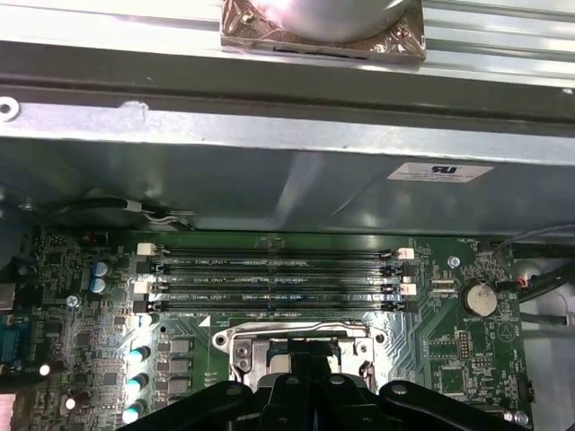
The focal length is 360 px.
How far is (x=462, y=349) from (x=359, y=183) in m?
0.156

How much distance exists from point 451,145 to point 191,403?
0.093 metres

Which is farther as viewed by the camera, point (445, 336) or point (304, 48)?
point (304, 48)

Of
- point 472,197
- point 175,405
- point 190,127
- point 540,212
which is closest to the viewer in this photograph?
point 190,127

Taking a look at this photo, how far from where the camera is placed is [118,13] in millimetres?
257

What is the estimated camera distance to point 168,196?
0.155 metres

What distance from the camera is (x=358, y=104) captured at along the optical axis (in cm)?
7.5

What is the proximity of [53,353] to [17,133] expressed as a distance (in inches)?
6.87

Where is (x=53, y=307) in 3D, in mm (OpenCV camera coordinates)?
(-131, 49, 198)

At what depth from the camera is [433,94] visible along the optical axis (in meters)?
0.077

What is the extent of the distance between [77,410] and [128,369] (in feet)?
0.106

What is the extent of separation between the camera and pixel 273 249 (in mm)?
218

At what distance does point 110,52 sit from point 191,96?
0.058 ft

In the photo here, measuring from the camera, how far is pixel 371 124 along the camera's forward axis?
75 millimetres

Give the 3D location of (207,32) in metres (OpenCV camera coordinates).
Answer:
(-0.059, -0.141, 0.265)

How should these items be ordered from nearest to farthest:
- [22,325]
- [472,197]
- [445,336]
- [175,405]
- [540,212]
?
[175,405] → [472,197] → [540,212] → [22,325] → [445,336]

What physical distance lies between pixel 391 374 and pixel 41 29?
0.323 meters

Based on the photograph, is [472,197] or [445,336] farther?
[445,336]

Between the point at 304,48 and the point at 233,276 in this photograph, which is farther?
the point at 304,48

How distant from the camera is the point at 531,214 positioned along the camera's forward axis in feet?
0.567

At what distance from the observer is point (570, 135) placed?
0.080 m

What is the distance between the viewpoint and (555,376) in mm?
240

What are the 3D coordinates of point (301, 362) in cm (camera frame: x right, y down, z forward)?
(0.6, 5.3, 13.2)
